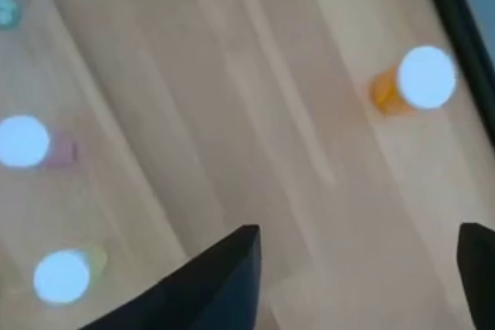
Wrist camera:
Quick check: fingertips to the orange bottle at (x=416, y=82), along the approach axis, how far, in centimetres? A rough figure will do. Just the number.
24

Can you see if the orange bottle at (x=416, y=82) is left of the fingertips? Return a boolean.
False

